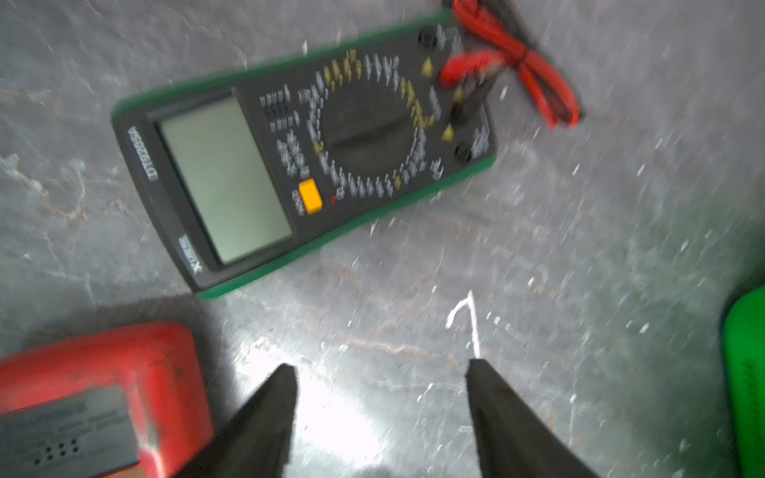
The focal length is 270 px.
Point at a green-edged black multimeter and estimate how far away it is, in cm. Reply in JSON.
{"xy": [272, 155], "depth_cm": 12.1}
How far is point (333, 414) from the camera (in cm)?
16.2
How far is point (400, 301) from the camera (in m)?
0.166
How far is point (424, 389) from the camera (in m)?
0.173
